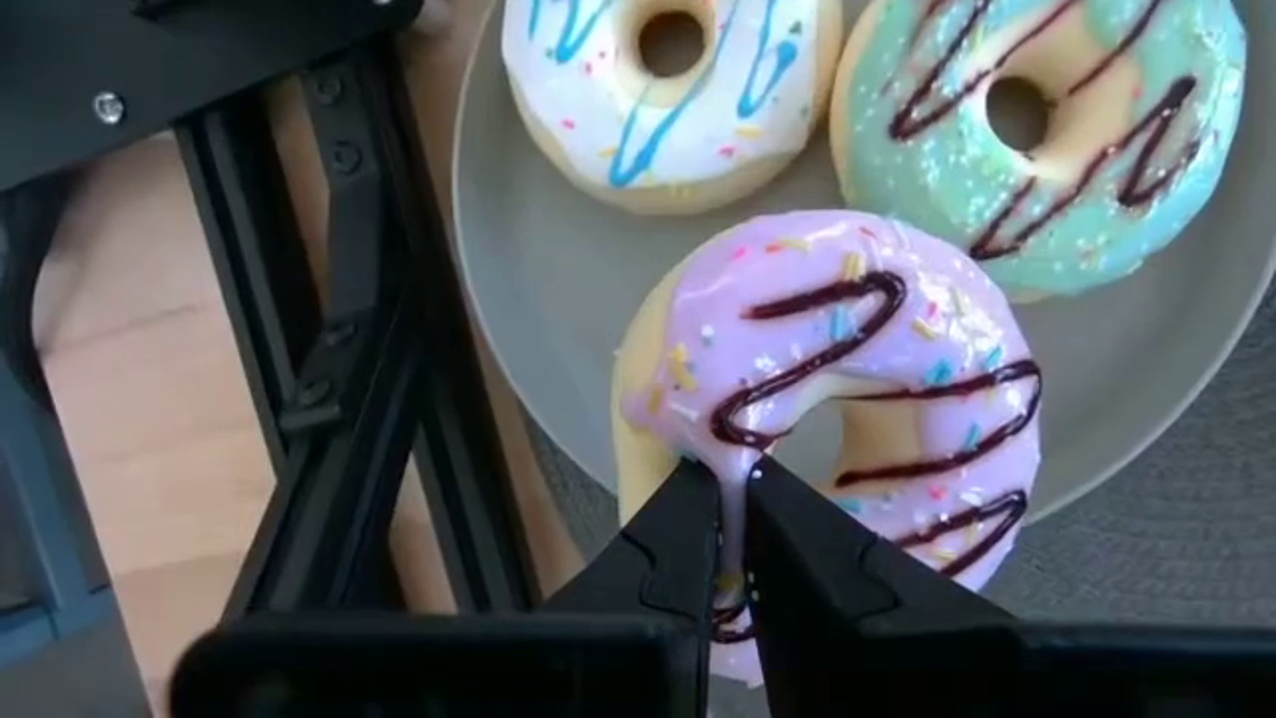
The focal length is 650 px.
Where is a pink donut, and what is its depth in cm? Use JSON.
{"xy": [858, 399], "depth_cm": 11.0}
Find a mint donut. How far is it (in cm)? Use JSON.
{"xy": [1045, 130], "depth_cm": 14.7}
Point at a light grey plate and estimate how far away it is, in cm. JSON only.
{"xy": [539, 280], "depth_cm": 18.3}
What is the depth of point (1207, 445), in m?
0.16
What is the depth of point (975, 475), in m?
0.11
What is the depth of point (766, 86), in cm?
14.7
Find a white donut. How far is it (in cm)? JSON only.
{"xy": [668, 80], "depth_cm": 15.6}
